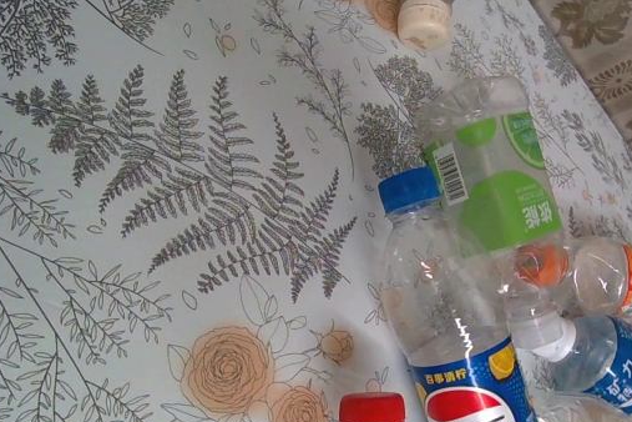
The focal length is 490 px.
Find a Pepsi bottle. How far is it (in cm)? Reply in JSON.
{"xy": [440, 297], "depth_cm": 23.9}
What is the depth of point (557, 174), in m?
0.396
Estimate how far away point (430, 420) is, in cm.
25.2
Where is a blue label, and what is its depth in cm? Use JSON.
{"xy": [479, 412], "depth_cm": 23.5}
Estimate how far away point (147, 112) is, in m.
0.213
